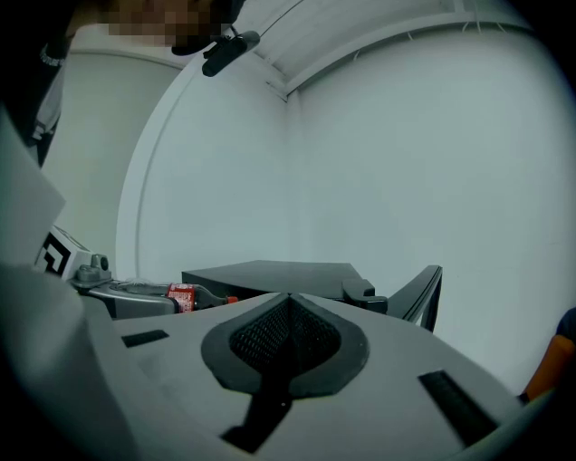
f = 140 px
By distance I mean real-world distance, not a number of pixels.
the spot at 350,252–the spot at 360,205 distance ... 11.0 in
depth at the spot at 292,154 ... 41.2 in
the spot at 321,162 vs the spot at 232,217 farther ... the spot at 321,162
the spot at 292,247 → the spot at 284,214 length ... 10.1 in
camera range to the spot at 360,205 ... 28.6 in
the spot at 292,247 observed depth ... 39.4 in
